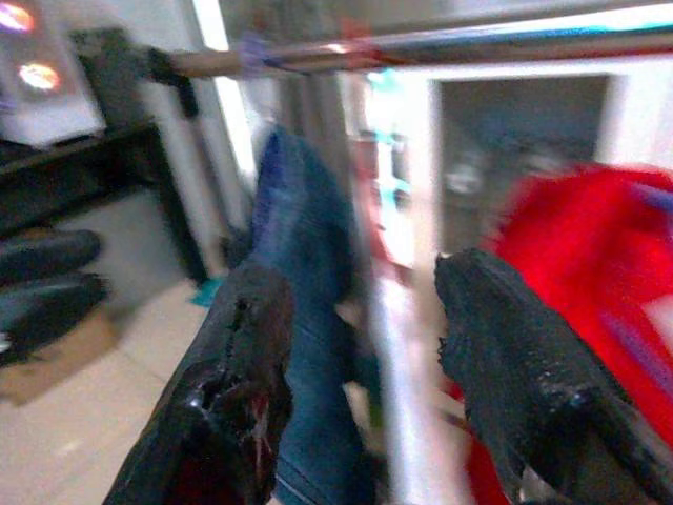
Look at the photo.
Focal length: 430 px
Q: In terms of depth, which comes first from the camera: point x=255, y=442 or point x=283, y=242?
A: point x=255, y=442
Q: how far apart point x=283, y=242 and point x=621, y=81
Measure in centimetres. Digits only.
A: 48.2
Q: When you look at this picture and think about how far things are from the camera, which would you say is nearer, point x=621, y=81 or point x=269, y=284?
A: point x=269, y=284
